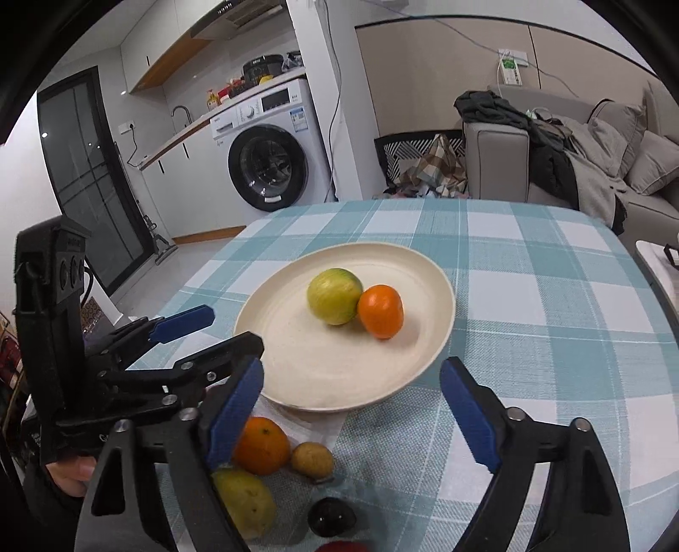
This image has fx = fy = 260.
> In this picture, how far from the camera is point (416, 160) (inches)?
about 53.3in
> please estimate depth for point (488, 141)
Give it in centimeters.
about 62.2cm
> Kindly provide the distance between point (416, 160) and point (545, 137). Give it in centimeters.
about 86.1cm
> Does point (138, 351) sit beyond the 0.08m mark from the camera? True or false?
true
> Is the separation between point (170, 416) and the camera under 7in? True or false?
true
